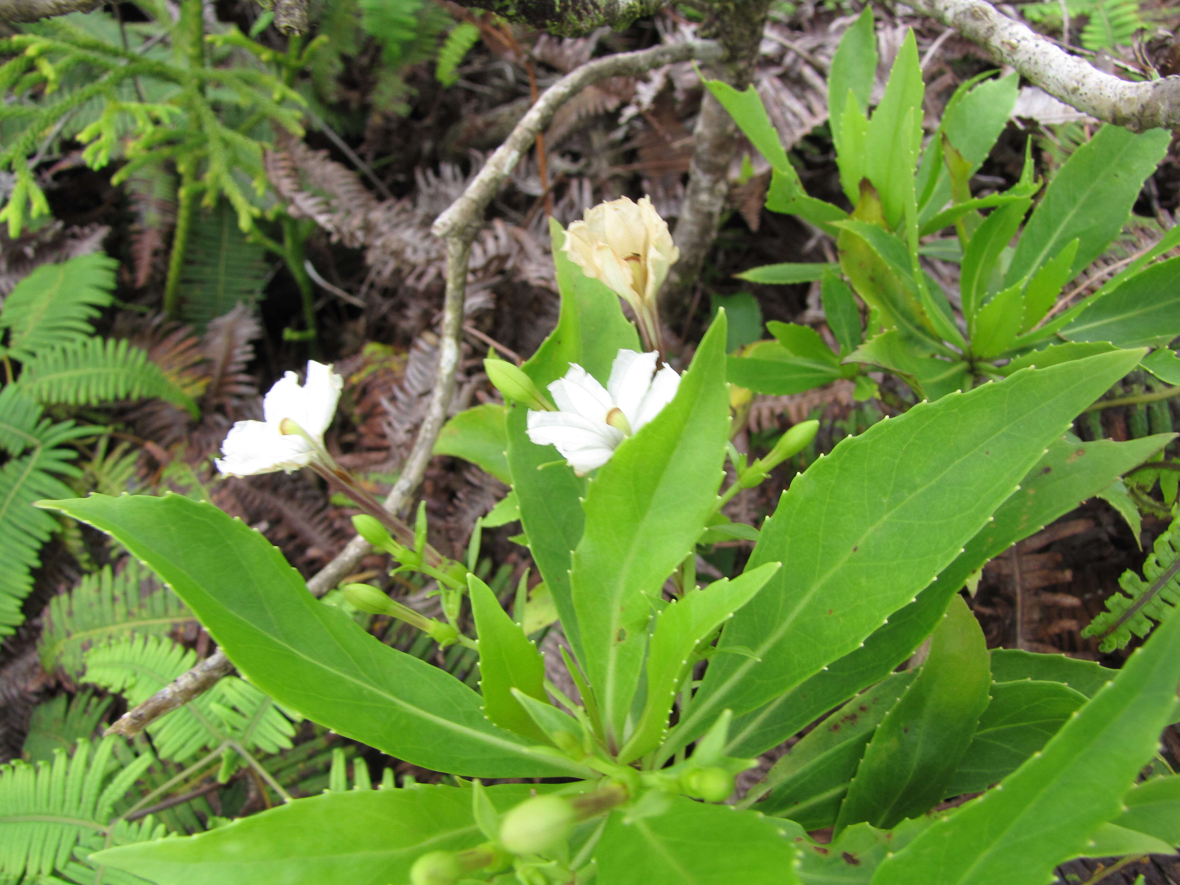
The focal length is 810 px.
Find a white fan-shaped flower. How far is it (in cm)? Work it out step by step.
Location: (603, 409)
Endpoints: (538, 445), (670, 367)
Span in the image = sqrt((670 - 538)^2 + (445 - 367)^2) = 153 px
Actual span: about 2.7 cm
Distance = focal length * actual span / span in the image = 810 * 2.7 / 153 = 14.3 cm
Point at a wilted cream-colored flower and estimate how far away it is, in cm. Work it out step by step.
Location: (624, 250)
Endpoints: (591, 209), (655, 314)
Span in the image = sqrt((655 - 591)^2 + (314 - 209)^2) = 123 px
Actual span: about 2.4 cm
Distance = focal length * actual span / span in the image = 810 * 2.4 / 123 = 15.8 cm
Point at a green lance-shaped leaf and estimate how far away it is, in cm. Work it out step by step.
Location: (307, 641)
Endpoints: (43, 504), (576, 773)
Span in the image = sqrt((576 - 43)^2 + (773 - 504)^2) = 597 px
Actual span: about 10.4 cm
Distance = focal length * actual span / span in the image = 810 * 10.4 / 597 = 14.1 cm
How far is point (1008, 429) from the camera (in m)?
0.130
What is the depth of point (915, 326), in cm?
20.1
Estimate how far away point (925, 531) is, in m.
0.134
